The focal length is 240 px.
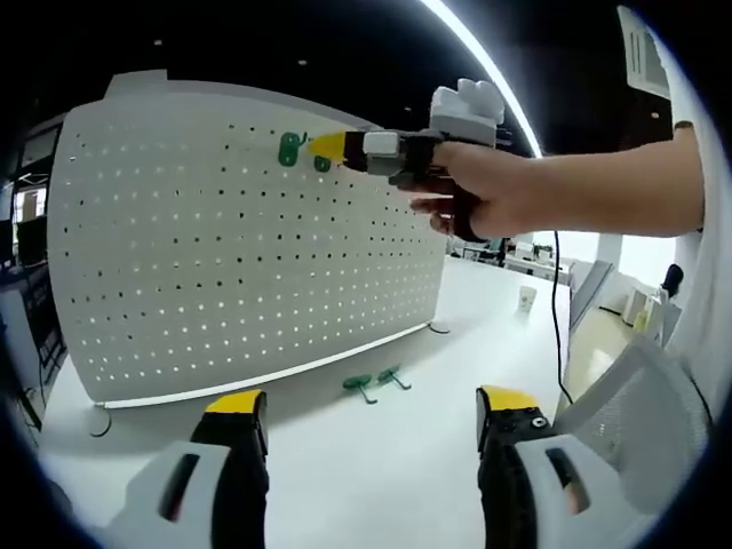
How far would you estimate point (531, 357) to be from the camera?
17.17 inches

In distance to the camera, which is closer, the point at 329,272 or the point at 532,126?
the point at 329,272

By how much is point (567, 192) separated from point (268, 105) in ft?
1.033

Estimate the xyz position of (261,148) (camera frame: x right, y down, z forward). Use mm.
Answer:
(-126, -153, 230)

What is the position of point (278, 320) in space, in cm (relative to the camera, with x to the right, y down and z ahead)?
(-12.3, 5.5, 30.7)

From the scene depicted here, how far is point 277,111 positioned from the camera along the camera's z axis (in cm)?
22.5

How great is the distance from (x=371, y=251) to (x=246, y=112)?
0.279m

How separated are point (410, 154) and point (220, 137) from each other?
204mm

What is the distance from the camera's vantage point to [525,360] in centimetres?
42.3

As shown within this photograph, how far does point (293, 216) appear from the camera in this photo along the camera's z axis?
28.6 cm

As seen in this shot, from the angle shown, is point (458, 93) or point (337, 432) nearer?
point (458, 93)

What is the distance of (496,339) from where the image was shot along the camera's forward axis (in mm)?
523

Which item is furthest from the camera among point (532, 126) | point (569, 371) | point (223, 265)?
point (532, 126)

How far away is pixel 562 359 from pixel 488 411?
542mm

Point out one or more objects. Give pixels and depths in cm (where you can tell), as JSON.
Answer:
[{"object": "white table", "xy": [378, 458], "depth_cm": 21.0}, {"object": "white pegboard", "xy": [229, 252], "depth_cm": 24.1}, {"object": "white mesh chair", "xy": [641, 400]}, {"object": "small cup", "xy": [526, 297], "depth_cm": 74.6}]

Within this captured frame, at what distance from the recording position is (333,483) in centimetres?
17.1

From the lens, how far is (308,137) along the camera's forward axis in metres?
0.265

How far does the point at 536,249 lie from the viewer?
3219mm
